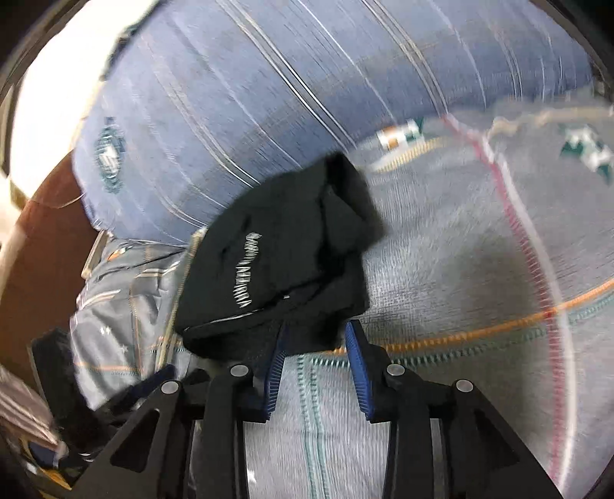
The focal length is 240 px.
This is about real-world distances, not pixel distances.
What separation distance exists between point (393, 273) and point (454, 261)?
0.134 feet

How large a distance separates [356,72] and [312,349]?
312 millimetres

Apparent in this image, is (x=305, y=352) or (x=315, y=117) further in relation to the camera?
(x=315, y=117)

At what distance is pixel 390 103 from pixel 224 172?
0.874ft

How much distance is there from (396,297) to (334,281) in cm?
4.1

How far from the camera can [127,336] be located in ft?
1.117

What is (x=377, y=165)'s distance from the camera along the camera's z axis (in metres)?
0.223

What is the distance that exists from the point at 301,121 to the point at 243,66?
0.123 metres

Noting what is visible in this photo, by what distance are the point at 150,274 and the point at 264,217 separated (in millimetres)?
390

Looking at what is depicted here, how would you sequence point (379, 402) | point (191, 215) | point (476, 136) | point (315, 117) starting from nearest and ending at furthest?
point (379, 402) < point (476, 136) < point (315, 117) < point (191, 215)

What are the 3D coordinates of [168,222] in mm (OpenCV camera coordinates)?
(-290, -83, 412)

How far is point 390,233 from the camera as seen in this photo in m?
0.164

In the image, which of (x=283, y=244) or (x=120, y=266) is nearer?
(x=283, y=244)

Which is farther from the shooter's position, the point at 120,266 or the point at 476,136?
the point at 120,266

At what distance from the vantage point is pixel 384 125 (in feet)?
0.893

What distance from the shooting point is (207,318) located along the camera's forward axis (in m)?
0.155

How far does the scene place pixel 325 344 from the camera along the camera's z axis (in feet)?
0.477

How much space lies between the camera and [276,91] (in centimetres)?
25.2

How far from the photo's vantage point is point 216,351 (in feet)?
0.601

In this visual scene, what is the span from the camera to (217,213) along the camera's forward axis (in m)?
0.394

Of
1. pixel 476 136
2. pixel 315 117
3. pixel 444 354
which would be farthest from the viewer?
pixel 315 117

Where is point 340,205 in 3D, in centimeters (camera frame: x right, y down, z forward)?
(2.0, -3.9, 15.4)

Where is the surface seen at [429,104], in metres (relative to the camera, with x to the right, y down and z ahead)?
(0.159, -0.214, 0.236)
